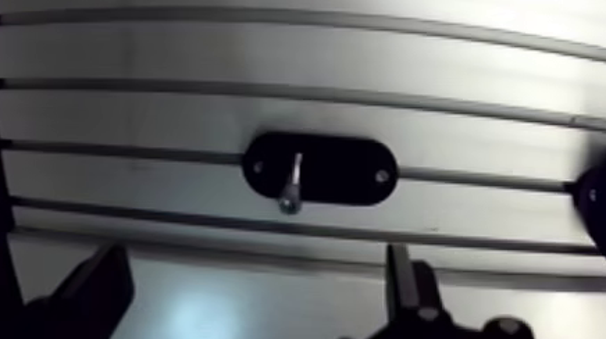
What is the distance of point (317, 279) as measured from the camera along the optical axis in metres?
0.385

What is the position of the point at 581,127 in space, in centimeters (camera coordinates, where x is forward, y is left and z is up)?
(33.7, -19.4, 3.2)

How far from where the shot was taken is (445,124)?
34.3cm

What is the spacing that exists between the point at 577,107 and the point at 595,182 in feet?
0.188

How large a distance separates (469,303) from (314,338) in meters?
0.123

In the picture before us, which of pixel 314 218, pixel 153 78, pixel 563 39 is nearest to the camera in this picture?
pixel 563 39

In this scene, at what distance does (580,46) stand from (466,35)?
0.268ft

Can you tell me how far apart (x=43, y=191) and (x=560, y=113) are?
1.298 ft

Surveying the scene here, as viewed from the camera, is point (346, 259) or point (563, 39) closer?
point (563, 39)

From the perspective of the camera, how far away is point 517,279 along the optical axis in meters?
0.376

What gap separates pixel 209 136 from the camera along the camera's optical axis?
1.193ft

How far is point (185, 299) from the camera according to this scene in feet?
1.323

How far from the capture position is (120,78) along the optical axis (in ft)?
1.179

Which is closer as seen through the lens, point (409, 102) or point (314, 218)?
point (409, 102)

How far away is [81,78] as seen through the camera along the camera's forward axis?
36.2 centimetres

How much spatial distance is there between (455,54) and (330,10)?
0.277ft

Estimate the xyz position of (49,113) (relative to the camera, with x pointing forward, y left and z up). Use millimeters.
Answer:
(371, 193, 44)

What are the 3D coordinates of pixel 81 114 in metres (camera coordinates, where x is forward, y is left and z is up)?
(0.368, 0.164, 0.041)

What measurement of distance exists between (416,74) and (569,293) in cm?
21.1

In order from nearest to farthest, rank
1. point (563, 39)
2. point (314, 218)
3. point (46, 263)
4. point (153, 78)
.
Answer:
point (563, 39)
point (153, 78)
point (314, 218)
point (46, 263)

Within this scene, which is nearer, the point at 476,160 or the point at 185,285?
the point at 476,160

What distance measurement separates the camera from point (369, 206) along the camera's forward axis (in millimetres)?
369

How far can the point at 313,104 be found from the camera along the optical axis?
349mm
